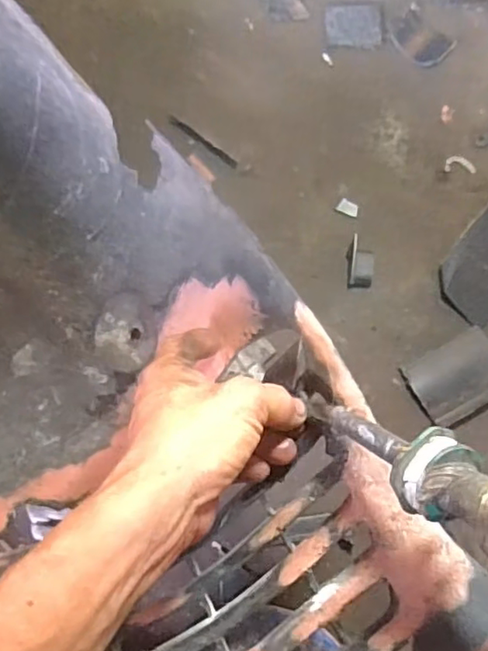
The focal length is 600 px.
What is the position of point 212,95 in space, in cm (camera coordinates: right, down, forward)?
(-2.7, -20.4, 57.7)

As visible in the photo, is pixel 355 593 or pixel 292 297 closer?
pixel 355 593

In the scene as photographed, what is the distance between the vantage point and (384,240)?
0.550 metres

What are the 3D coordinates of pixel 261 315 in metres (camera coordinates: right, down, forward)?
(0.011, -0.005, 0.373)

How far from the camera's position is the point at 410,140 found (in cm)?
57.2

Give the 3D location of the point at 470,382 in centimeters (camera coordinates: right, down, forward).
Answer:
(19.5, 5.0, 50.8)

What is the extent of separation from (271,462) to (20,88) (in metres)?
0.373

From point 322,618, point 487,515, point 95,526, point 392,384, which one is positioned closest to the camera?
point 487,515

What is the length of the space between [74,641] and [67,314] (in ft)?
1.026

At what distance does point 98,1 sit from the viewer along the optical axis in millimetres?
595

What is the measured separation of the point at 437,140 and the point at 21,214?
374 mm

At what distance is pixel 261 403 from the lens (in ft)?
0.953

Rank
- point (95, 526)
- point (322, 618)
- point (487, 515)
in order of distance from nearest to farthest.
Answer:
point (487, 515), point (95, 526), point (322, 618)

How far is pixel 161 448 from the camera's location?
26.1 cm

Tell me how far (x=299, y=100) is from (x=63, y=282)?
271 millimetres

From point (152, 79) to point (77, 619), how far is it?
483 millimetres

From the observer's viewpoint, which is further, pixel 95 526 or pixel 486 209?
pixel 486 209

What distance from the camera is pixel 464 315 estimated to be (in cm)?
52.8

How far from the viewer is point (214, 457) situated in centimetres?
26.7

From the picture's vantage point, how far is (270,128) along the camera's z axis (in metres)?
0.576

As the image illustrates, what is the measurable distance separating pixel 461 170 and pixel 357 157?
95mm

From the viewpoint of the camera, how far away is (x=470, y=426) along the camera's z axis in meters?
0.508

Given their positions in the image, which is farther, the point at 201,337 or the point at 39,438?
the point at 39,438
